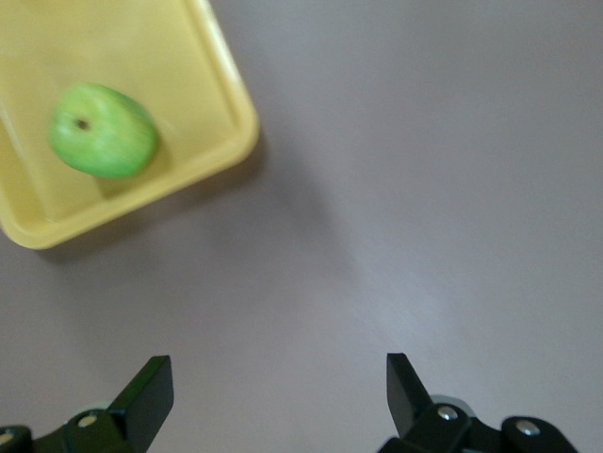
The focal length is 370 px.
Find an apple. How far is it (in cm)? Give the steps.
Pixel: (102, 130)
Edge pixels: (84, 172), (123, 94)
Size in the image = sqrt((123 - 84)^2 + (172 - 94)^2) = 87 px
Physical size ≈ 7.4 cm
Depth = focal length * physical size / size in the image = 370 * 7.4 / 87 = 31.5 cm
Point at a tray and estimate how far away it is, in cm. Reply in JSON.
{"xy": [220, 87], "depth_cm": 35.5}
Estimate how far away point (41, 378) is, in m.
0.374
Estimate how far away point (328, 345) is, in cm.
35.4
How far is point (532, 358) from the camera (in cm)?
34.0
